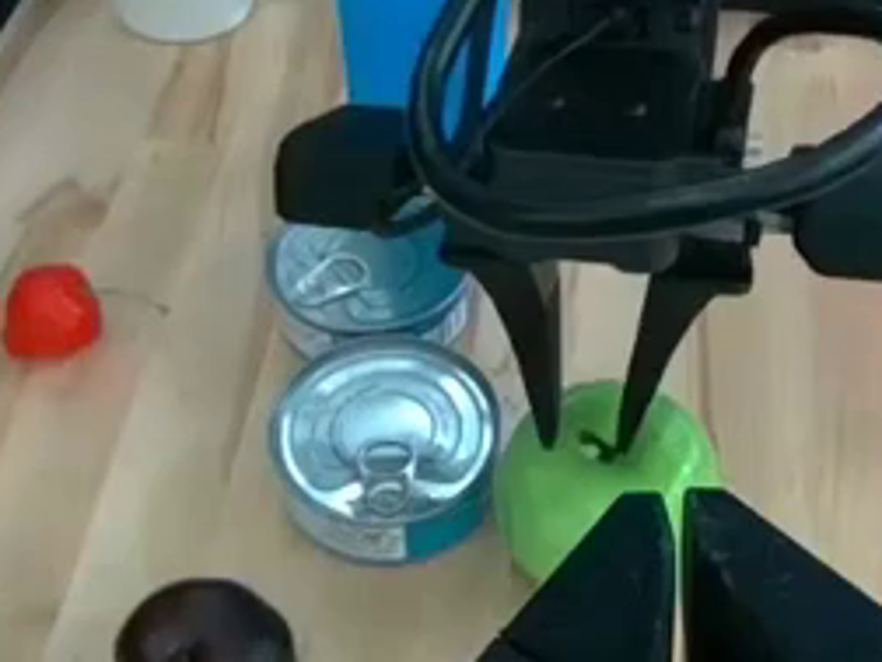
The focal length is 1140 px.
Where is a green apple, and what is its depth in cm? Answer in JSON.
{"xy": [561, 488], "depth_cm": 37.9}
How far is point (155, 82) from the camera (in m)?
0.59
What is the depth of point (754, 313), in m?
0.52
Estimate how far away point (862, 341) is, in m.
0.51
